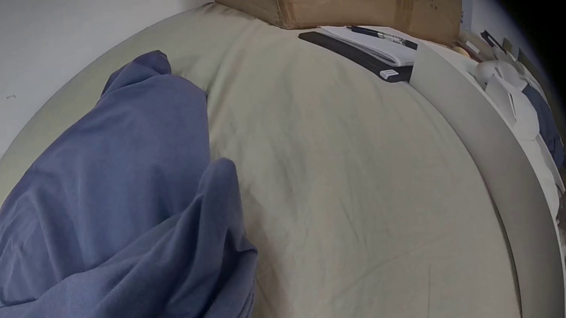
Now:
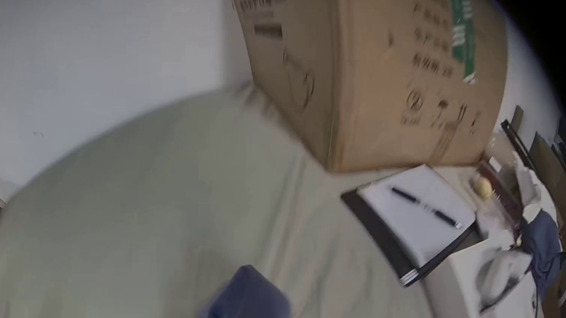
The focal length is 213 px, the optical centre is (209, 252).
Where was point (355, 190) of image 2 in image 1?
[313, 31]
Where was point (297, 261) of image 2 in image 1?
[258, 68]
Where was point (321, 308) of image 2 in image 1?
[294, 90]
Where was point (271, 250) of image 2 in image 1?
[230, 68]
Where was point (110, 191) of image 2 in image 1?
[80, 100]
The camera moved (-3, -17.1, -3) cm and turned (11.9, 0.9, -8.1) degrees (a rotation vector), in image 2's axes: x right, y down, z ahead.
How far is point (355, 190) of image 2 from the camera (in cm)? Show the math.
In image 1: (313, 31)
Lens distortion: too large to triangulate
Depth ≈ 27.4 cm
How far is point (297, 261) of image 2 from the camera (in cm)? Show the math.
In image 1: (258, 68)
Lens distortion: too large to triangulate
Depth ≈ 25.1 cm
